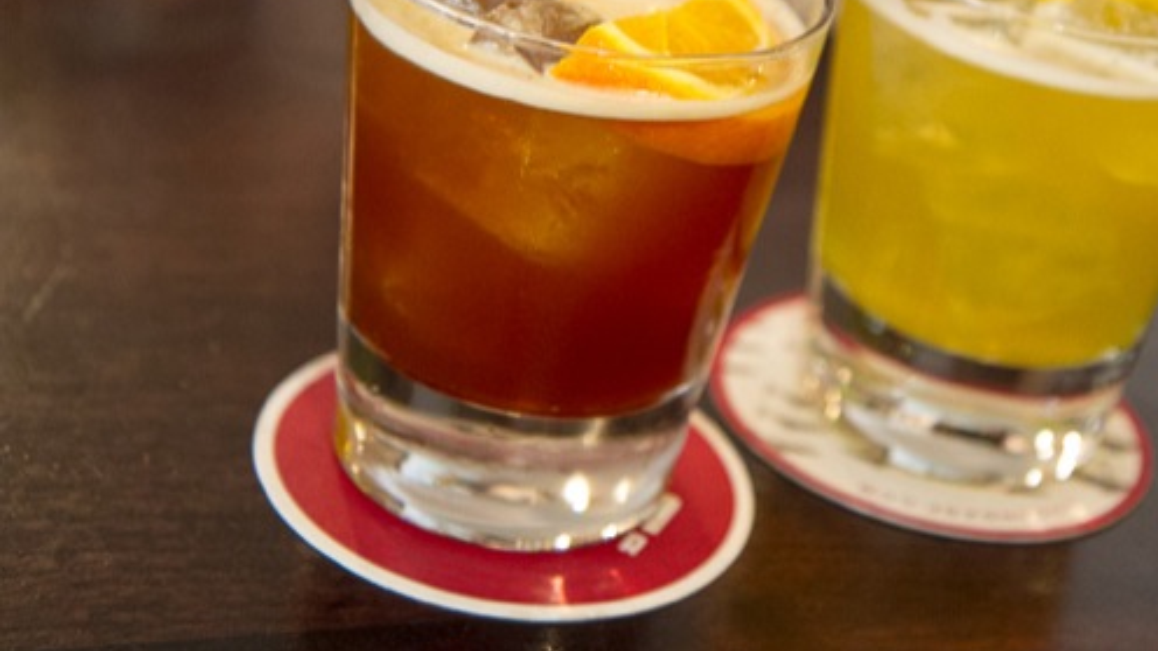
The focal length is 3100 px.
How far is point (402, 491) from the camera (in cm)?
52.8
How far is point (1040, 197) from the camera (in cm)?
56.0
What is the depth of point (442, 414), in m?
0.521
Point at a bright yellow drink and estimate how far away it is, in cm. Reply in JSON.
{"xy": [1012, 162], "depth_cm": 55.7}
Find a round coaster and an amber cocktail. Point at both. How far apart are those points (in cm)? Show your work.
Round coaster: pixel (496, 572), depth ≈ 52.0 cm
Amber cocktail: pixel (552, 185), depth ≈ 50.0 cm
Offset in the image plane ≈ 6.6 cm
Depth offset = 52.0 - 50.0 = 2.0 cm
Distance = √(offset in the image plane² + depth offset²) = √(6.6² + 2.0²) = 6.9 cm
